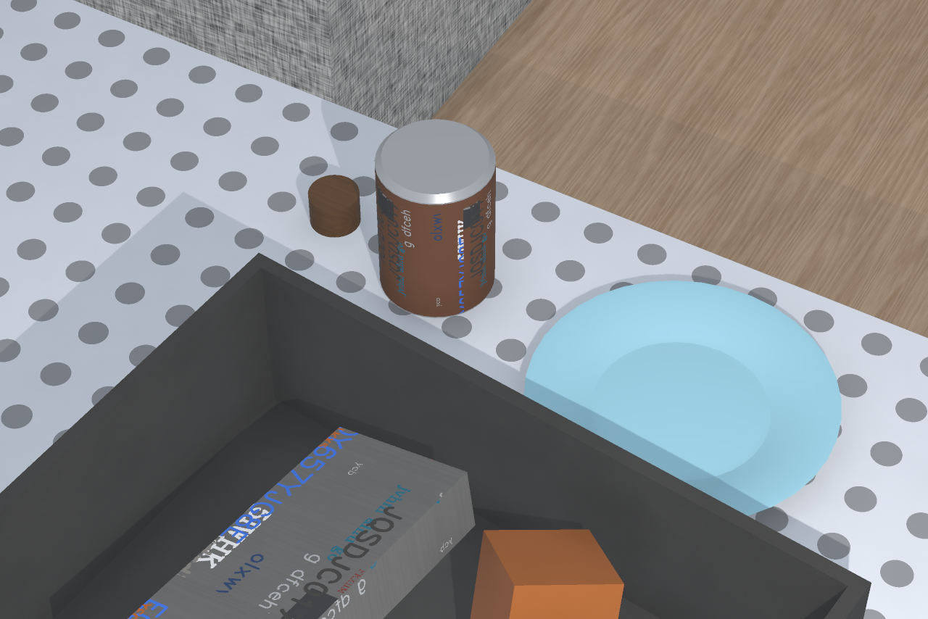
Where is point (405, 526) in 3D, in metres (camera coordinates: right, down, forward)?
(-0.030, 0.113, 1.159)

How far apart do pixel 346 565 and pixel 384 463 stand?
8.3 cm

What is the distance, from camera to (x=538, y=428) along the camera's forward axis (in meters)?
1.21

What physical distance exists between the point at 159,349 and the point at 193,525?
0.402ft

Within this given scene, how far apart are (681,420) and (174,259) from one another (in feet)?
1.15

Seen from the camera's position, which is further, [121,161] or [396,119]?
[396,119]

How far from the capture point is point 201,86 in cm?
156.0

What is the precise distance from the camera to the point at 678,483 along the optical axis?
117.0 centimetres

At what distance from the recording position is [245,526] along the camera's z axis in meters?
1.18

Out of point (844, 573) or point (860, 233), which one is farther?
point (860, 233)

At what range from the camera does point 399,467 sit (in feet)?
3.94

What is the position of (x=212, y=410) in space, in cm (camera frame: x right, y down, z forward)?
(-14.7, 5.9, 130.4)

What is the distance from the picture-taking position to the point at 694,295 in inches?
55.29

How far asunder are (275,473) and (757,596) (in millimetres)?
308

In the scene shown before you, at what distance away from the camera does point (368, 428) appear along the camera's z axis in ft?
4.32

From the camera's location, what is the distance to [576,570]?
1.17 m

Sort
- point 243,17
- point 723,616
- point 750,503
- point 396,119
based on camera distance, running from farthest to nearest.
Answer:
1. point 396,119
2. point 243,17
3. point 750,503
4. point 723,616
